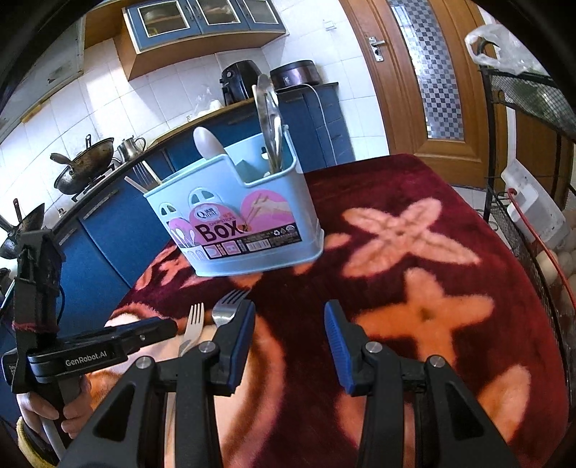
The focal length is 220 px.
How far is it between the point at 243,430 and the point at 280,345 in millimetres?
75

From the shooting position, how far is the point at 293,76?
107.5cm

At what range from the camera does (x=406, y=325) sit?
136 millimetres

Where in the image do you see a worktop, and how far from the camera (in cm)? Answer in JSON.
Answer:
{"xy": [449, 288], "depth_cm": 14.2}

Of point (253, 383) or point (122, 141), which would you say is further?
point (122, 141)

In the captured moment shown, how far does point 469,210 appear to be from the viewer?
20.6 cm

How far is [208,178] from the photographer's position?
0.194 m

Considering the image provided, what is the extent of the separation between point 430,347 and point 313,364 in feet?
0.275

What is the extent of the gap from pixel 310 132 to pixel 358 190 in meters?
0.989

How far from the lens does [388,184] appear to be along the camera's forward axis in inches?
12.48

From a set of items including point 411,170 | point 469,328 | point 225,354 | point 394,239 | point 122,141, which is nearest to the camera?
point 225,354

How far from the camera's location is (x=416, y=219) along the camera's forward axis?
233mm

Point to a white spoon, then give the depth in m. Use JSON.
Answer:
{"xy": [208, 142], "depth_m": 0.172}

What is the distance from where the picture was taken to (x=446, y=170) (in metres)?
1.096

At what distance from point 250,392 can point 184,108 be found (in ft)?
4.703

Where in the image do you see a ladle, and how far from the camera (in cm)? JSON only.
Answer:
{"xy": [270, 119], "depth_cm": 19.9}

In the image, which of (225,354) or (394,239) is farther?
(394,239)

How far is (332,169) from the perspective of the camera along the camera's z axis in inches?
17.41

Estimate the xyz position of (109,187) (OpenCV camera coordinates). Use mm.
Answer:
(-577, -202, 513)

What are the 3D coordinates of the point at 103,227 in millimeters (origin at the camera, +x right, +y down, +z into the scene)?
(-601, -73, 525)
